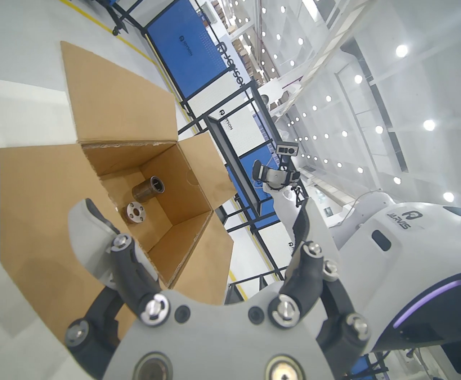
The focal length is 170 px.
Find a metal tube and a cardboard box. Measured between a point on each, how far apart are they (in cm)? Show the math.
Metal tube: pixel (152, 186), depth: about 46.5 cm
Cardboard box: pixel (124, 116), depth: about 28.3 cm
Difference in the image plane: about 11.3 cm
Depth difference = 46.5 - 28.3 = 18.2 cm
Distance = sqrt(difference in the image plane^2 + depth difference^2) = sqrt(11.3^2 + 18.2^2) = 21.4 cm
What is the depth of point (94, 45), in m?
1.557
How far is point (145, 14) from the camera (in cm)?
256.1
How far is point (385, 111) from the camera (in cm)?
435.6
